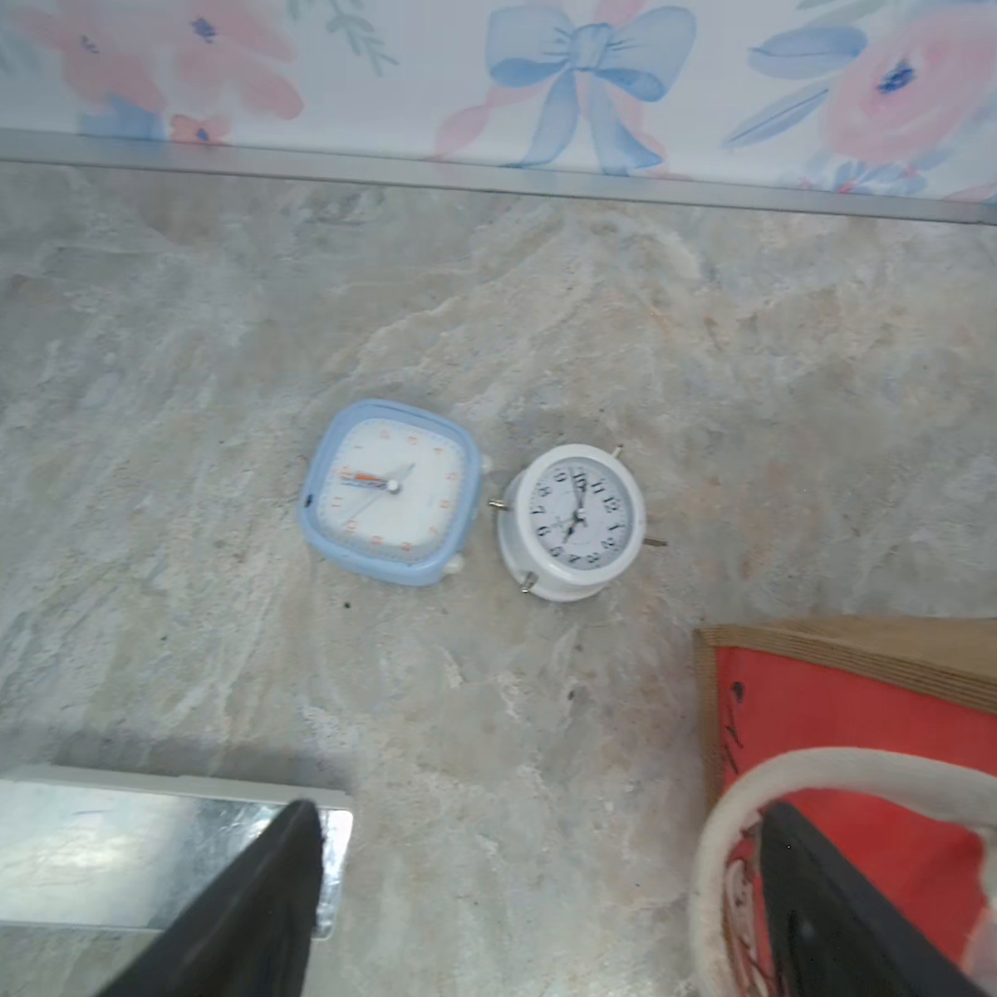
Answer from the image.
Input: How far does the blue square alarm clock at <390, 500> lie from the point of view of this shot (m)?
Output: 0.314 m
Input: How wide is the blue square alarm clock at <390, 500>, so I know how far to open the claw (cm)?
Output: 9.4 cm
